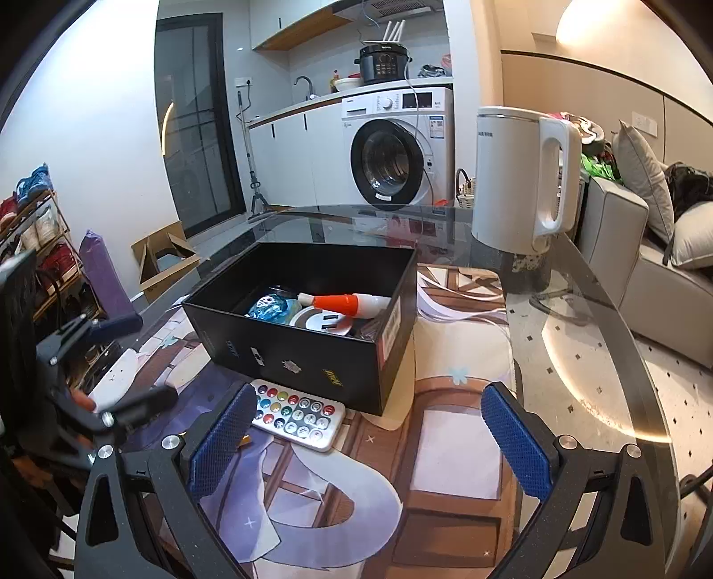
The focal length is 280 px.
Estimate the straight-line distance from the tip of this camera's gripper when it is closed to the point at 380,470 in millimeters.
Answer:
70

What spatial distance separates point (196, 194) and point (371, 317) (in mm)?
2304

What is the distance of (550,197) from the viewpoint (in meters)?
0.313

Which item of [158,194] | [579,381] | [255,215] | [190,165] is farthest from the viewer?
[255,215]

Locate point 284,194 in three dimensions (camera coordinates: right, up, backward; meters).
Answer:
(-0.687, 0.920, -2.001)

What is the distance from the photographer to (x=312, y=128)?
1.469m

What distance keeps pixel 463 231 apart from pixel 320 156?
1486 mm

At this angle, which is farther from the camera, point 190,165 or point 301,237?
point 190,165

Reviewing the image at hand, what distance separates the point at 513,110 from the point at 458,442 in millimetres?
392

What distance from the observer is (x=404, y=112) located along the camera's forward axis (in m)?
1.013

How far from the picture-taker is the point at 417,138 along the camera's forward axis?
1.064 metres

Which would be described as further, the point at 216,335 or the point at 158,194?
the point at 158,194

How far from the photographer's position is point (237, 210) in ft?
6.973

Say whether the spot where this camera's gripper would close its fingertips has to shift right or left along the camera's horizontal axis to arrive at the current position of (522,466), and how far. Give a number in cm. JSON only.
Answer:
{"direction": "right", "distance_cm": 4.8}

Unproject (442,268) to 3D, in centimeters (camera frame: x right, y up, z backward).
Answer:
(9.4, 5.2, -34.4)

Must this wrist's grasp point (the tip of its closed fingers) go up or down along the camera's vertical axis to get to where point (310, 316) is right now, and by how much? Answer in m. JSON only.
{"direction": "up", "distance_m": 0.030}

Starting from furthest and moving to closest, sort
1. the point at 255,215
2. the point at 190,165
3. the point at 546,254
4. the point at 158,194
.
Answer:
the point at 255,215 → the point at 190,165 → the point at 158,194 → the point at 546,254

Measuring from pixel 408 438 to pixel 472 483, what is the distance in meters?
0.054

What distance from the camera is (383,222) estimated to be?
0.529m

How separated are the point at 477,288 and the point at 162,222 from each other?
62.15 inches

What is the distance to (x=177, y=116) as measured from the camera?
1319 mm

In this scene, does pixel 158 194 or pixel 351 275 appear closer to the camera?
pixel 351 275

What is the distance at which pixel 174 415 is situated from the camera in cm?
18.5

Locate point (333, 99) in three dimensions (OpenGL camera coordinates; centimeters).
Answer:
(-21.4, 122.1, -124.6)

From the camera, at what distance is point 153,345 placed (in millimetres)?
264

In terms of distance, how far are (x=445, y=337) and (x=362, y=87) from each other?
4.815ft

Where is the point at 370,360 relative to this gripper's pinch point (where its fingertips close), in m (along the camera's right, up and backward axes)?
(-0.001, 0.008, -0.022)
